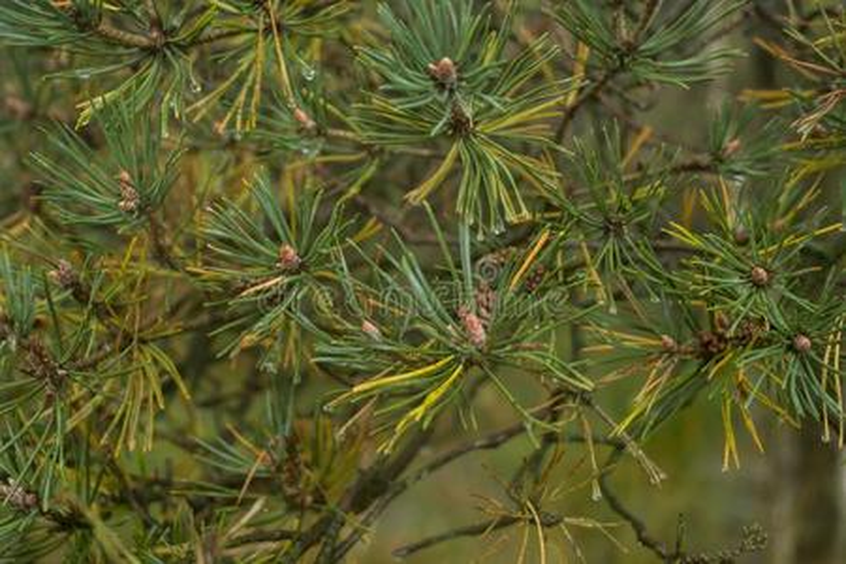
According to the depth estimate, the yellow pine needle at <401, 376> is 0.856 m from the camera.
